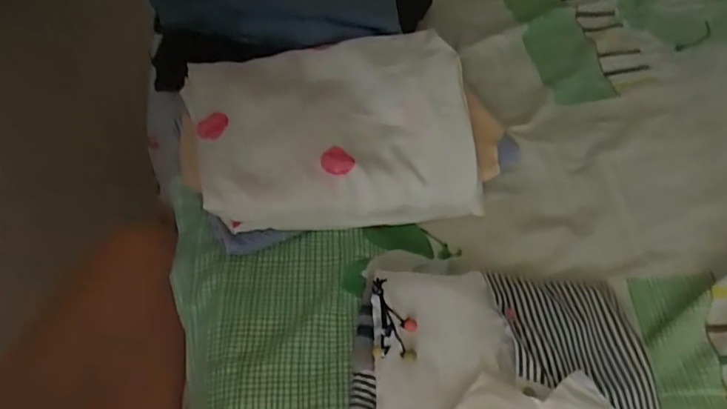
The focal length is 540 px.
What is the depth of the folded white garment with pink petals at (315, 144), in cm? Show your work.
Edge pixels: (197, 155), (470, 120)
Physical size ≈ 26.5 cm
Size in the image = sqrt((470 - 197)^2 + (155 - 120)^2) = 275 px
Distance from the camera = focal length * physical size / size in the image = 540 * 26.5 / 275 = 52.0 cm
